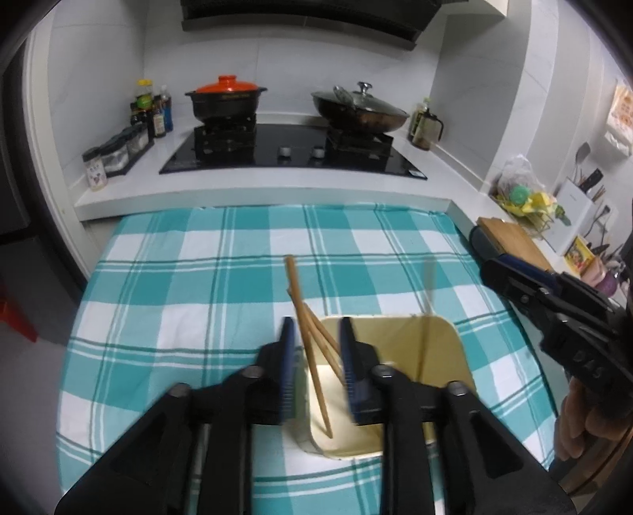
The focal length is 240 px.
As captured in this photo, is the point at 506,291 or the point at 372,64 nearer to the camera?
the point at 506,291

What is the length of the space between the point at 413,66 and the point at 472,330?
3.508ft

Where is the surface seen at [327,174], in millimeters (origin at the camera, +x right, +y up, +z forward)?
(32, 215, 570)

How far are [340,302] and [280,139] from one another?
0.581m

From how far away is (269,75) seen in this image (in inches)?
29.17

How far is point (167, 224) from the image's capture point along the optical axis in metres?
0.449

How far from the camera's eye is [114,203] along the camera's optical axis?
0.422m

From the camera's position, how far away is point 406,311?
0.383 meters

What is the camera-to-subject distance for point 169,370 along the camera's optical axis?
0.261 metres

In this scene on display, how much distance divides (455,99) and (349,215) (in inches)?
30.31

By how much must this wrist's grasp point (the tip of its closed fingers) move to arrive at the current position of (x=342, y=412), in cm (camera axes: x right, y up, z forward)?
(3.4, -14.9, 12.7)

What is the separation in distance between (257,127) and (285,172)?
39.5 centimetres

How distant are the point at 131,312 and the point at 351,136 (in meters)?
0.736

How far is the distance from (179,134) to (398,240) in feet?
2.735

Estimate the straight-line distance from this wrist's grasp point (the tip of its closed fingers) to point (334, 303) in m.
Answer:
0.250

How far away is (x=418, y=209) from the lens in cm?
60.4

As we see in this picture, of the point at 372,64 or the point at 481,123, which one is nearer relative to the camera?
the point at 481,123

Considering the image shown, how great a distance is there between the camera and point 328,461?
21.5 centimetres

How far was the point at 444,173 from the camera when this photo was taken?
0.747m

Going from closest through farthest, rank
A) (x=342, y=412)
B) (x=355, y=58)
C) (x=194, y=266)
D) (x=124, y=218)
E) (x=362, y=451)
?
(x=362, y=451) → (x=342, y=412) → (x=194, y=266) → (x=124, y=218) → (x=355, y=58)

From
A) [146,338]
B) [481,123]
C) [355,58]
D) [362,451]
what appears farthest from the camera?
[355,58]

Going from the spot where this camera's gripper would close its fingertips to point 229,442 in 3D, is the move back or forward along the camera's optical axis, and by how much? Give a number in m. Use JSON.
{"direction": "back", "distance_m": 0.083}

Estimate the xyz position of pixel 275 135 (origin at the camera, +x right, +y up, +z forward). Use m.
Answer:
(-0.130, 0.426, 0.735)

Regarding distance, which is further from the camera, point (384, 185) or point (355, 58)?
point (355, 58)

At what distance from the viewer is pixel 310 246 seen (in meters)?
0.461

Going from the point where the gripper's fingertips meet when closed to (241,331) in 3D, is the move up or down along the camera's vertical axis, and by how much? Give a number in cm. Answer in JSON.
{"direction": "down", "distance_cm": 6.2}

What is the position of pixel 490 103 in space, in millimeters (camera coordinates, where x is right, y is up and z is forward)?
(619, 558, 548)
